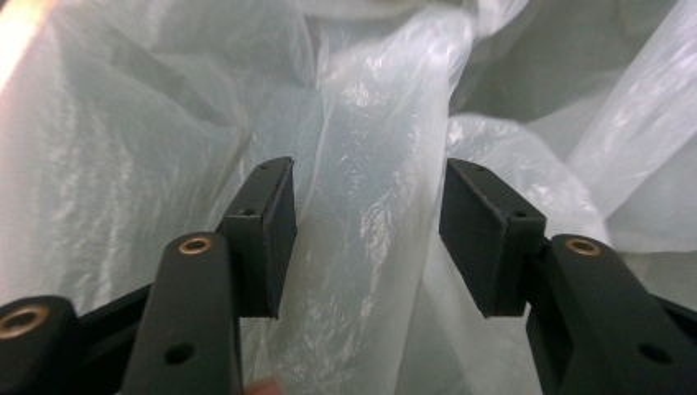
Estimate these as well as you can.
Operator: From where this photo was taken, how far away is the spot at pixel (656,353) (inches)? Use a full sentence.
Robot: The distance between the lens and the spot at pixel (656,353) is 2.0 in.
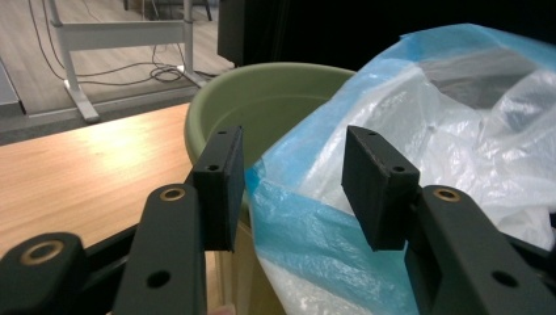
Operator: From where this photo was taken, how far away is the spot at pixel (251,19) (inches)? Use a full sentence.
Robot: The distance between the lens and the spot at pixel (251,19) is 66.3 in.
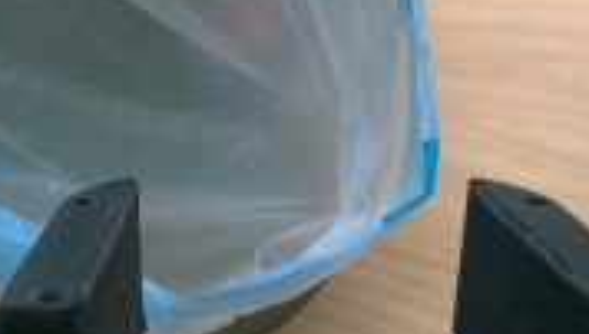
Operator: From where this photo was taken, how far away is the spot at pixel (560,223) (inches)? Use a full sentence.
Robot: The distance between the lens and the spot at pixel (560,223) is 3.6 in.
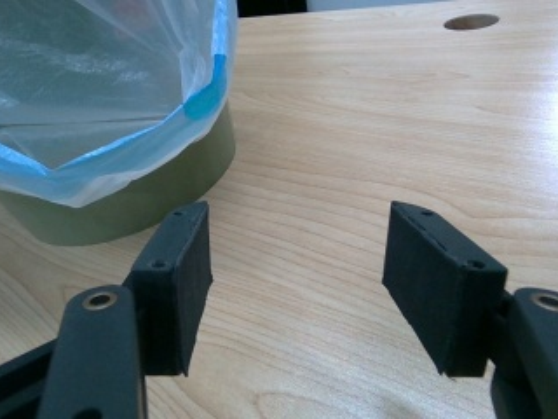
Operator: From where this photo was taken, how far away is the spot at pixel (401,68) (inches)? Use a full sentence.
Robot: The distance between the lens and the spot at pixel (401,68) is 12.9 in.
